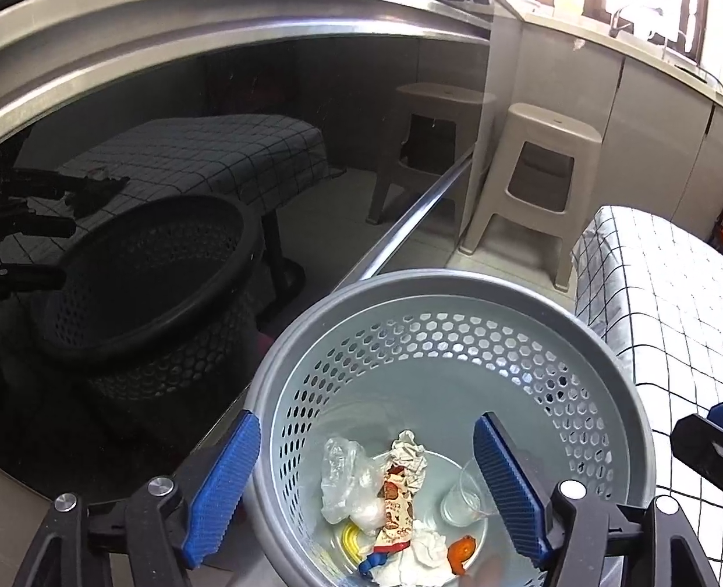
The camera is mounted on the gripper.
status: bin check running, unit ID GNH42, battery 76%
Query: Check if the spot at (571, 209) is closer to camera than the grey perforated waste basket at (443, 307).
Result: no
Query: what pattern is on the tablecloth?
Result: It has a grid of dark lines on a white background.
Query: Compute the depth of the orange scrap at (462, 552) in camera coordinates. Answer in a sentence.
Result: It's 0.303 m away.
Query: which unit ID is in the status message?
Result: GNH42
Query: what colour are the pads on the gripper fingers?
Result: blue
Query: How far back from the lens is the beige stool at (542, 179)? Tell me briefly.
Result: Maybe 0.844 m.
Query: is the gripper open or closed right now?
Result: The gripper is open, with a wide gap between its fingers.
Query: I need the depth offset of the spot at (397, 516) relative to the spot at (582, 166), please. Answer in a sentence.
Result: My estimate is -0.456 m.
